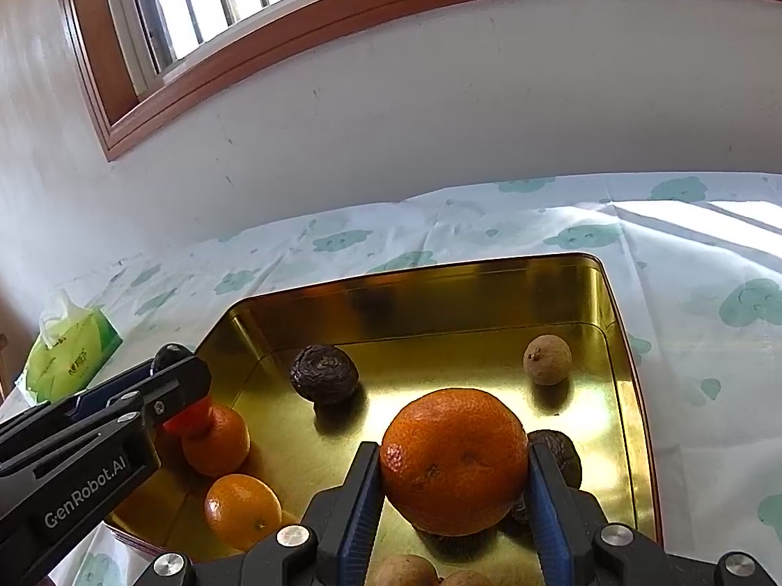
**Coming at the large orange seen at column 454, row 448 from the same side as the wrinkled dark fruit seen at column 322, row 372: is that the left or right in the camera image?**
left

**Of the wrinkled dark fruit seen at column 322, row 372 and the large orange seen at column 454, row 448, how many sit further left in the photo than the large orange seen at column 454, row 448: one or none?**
one

